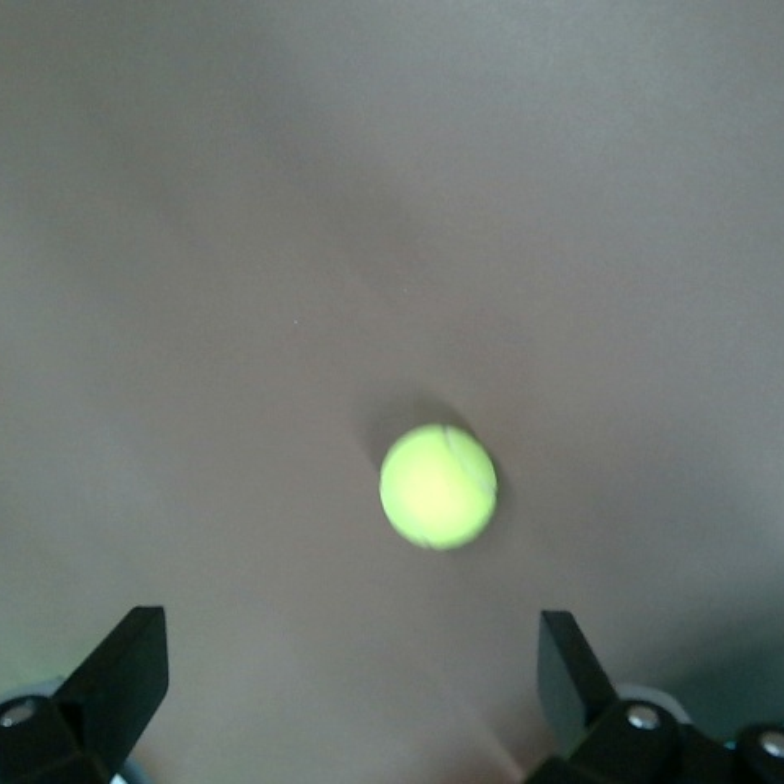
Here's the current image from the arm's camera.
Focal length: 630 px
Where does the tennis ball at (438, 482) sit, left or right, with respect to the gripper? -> Should be right.
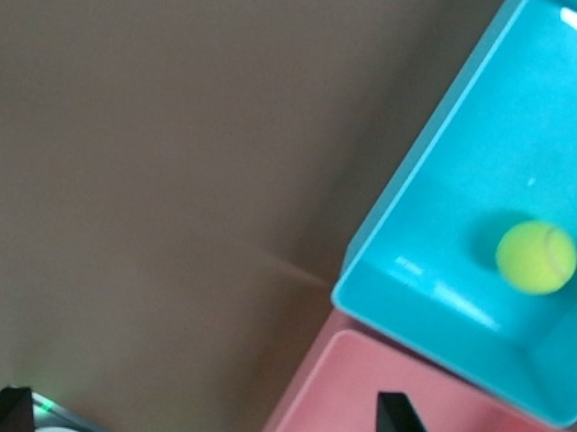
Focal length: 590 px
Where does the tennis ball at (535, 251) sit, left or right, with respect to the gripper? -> Should be right.
